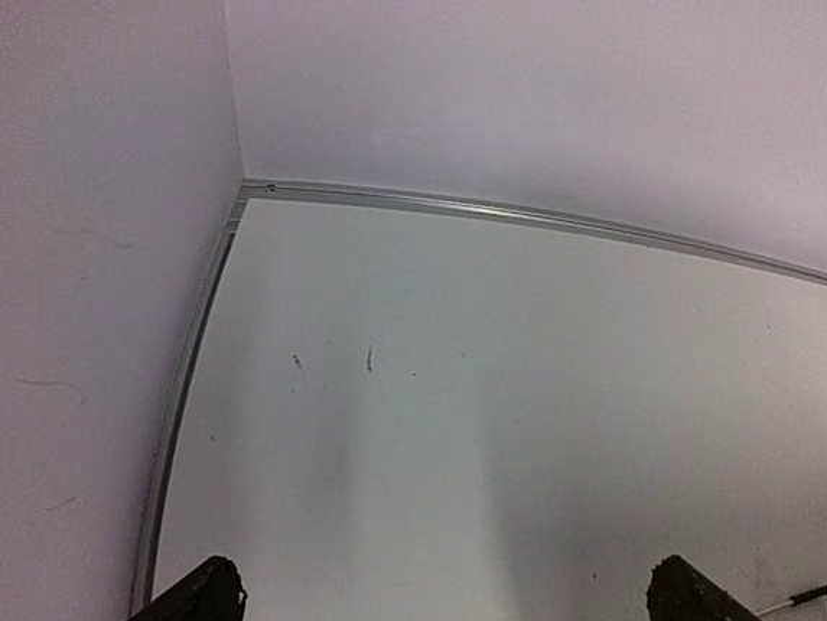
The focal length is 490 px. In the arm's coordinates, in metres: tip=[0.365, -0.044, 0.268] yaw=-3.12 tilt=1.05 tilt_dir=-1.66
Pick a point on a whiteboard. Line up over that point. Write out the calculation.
Whiteboard: at (456, 429)
Going straight down, the gripper lands at: (378, 617)
Error right in the picture: about 0.056 m
Error up in the picture: about 0.154 m
Picture right, in the arm's axes = (cos(yaw), sin(yaw)) = (cos(-3.12), sin(-3.12)) = (-1.000, -0.022)
Picture up, in the arm's axes = (-sin(yaw), cos(yaw)) = (0.022, -1.000)
Move = error right * picture right + error up * picture up = 0.056 * (-1.000, -0.022) + 0.154 * (0.022, -1.000) = (-0.053, -0.155) m
Goal = tip + move = (0.365, -0.044) + (-0.053, -0.155) = (0.312, -0.199) m
Length of the move = sqrt((-0.053)^2 + (-0.155)^2) = 0.164 m
Lined up to begin with (within 0.02 m)? 0.164 >= 0.02, so no
